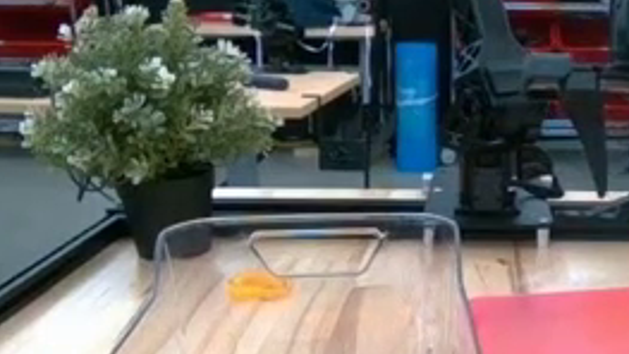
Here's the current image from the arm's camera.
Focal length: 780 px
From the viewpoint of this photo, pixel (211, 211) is thirty-one inches away.
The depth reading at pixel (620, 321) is seventeen inches.
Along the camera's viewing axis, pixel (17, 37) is one hundred sixty-six inches out.
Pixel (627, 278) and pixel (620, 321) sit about eight inches from each other.
